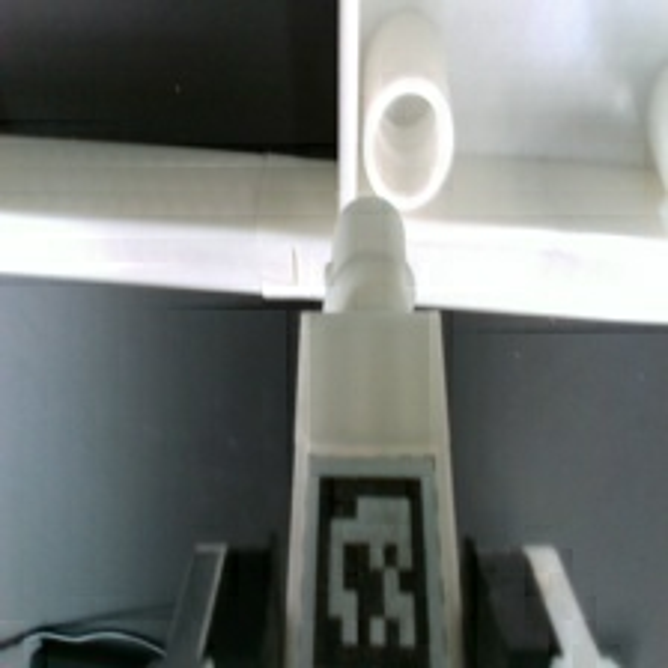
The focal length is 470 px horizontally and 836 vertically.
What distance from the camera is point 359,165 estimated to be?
18.6 cm

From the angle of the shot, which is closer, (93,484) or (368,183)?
(368,183)

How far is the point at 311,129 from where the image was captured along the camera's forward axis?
0.208m

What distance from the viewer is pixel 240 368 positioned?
28.2cm

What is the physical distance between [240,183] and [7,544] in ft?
1.084

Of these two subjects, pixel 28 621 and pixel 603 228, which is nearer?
pixel 603 228

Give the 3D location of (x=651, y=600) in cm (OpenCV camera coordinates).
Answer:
(24.7, 12.1, 37.2)

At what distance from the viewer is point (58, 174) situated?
21.1cm

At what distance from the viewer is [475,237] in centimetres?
19.1

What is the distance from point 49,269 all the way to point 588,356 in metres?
0.272

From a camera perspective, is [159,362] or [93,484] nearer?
[159,362]

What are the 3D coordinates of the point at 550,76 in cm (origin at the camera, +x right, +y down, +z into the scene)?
(8.5, -5.7, 19.0)

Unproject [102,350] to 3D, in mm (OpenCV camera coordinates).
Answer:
(-141, 7, 283)

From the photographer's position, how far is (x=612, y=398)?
0.273 meters

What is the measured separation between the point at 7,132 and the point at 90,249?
58mm

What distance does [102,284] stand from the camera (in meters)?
0.259

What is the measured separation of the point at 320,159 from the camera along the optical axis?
215mm

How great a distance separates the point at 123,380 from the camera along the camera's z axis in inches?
11.53

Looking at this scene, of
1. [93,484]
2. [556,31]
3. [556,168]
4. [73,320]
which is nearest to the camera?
[556,31]

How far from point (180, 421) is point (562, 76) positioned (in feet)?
0.801

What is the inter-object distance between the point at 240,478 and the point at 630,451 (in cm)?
25.4

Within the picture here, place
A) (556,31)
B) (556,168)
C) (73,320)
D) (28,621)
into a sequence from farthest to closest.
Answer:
(28,621) → (73,320) → (556,168) → (556,31)
